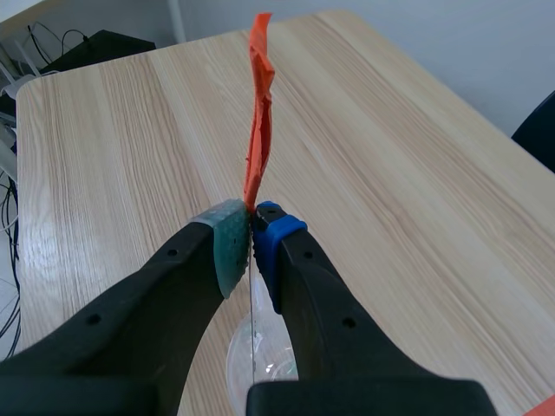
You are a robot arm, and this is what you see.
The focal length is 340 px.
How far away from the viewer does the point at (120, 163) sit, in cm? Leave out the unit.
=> 43.1
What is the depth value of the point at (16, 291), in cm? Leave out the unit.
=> 111.3
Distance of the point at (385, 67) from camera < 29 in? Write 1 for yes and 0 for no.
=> 1
